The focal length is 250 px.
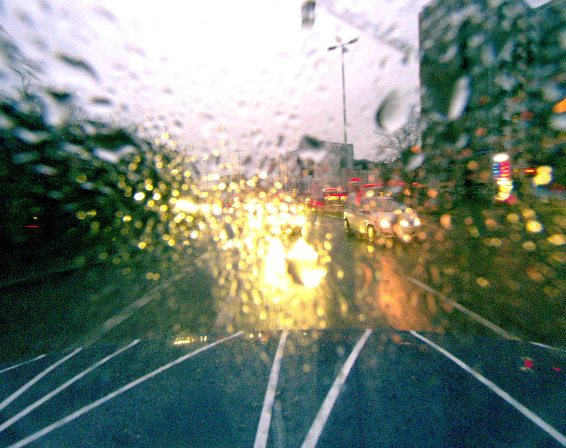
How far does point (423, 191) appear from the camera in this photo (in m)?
24.4

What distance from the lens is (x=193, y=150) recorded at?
32.8m

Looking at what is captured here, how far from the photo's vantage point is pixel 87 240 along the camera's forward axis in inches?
400

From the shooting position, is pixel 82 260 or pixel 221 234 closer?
pixel 82 260

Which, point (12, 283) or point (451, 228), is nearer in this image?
point (12, 283)

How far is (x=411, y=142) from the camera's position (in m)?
37.2

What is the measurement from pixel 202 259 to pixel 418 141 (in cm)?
3536

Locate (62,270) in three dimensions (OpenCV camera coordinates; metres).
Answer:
(-6.27, 1.30, 7.24)

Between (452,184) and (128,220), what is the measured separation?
27.3 metres

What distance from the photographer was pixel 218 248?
32.0ft

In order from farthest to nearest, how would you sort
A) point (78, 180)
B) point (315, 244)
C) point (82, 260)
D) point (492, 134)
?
point (492, 134) → point (315, 244) → point (82, 260) → point (78, 180)

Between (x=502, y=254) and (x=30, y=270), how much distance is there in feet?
48.9

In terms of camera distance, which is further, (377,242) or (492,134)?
(492,134)

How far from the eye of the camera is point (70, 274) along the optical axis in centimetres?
673

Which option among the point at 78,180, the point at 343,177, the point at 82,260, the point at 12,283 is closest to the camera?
the point at 12,283

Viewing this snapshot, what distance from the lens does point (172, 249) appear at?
10107 millimetres

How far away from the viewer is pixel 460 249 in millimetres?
9423

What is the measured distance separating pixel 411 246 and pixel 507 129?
55148 millimetres

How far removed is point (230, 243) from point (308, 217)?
60.1 ft

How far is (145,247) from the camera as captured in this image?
11061 millimetres

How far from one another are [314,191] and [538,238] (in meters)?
20.7

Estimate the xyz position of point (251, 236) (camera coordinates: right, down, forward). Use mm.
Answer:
(-1551, 579, 12467)

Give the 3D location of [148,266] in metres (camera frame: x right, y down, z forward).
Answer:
(-3.98, 1.22, 7.51)
